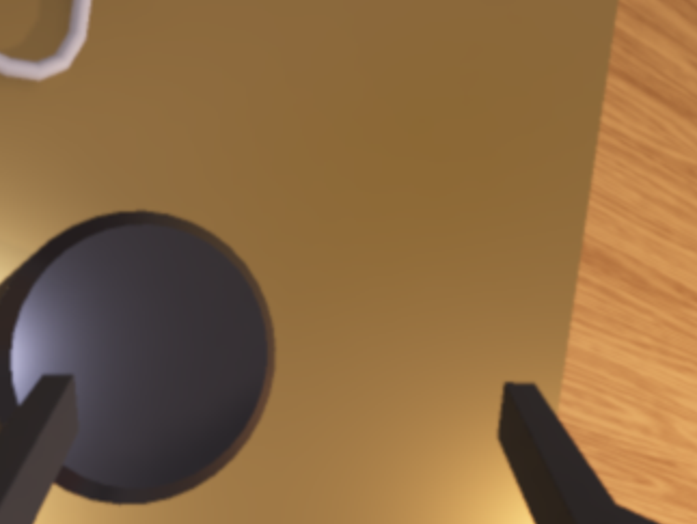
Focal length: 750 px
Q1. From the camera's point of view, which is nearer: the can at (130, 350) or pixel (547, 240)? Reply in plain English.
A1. The can at (130, 350) is nearer.

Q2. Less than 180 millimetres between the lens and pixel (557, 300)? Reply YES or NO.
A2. NO

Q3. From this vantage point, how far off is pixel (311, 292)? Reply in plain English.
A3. Somewhere near 329 millimetres.

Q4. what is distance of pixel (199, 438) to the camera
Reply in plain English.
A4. 170 millimetres or so.

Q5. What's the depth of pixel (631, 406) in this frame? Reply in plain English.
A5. It's roughly 1621 millimetres from the lens.

